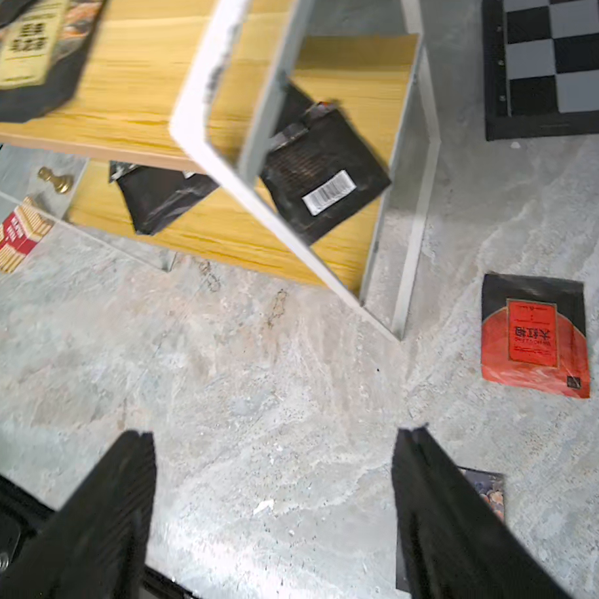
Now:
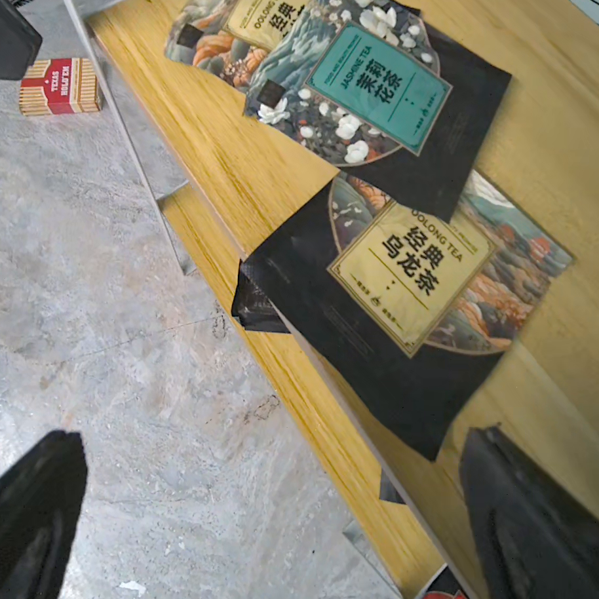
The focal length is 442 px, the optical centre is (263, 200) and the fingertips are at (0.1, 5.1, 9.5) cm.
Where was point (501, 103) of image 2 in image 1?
out of view
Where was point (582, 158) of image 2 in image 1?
out of view
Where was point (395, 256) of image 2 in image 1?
[19, 48]
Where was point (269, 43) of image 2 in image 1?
out of view
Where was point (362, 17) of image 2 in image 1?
out of view
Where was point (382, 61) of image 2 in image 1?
out of view
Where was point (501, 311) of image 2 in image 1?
[85, 16]
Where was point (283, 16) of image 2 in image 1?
out of view
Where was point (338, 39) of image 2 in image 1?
out of view
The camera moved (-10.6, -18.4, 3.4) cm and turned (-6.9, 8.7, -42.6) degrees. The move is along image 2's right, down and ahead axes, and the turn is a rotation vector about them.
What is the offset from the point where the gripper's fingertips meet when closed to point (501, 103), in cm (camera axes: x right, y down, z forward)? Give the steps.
In image 1: out of view, so can't triangulate
Depth by eye ≈ 18.4 cm
Right of the camera ≈ 9.9 cm
Down from the camera ≈ -3.8 cm
Offset = (right, down, depth) − fingertips = (9.9, -3.8, 18.4) − (0.1, 5.1, 9.5) = (9.8, -8.9, 8.9) cm
Between the fingers? no
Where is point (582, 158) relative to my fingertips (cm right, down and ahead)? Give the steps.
In image 1: out of view, so can't triangulate
Depth by eye ≈ 17.7 cm
Right of the camera = (x − centre x) × depth / focal length = (582 − 263) × 17.7 / 442 = 12.8 cm
Down from the camera = (y − centre y) × depth / focal length = (158 − 200) × 17.7 / 442 = -1.7 cm
Offset = (right, down, depth) − fingertips = (12.8, -1.7, 17.7) − (0.1, 5.1, 9.5) = (12.7, -6.8, 8.2) cm
Between the fingers? no
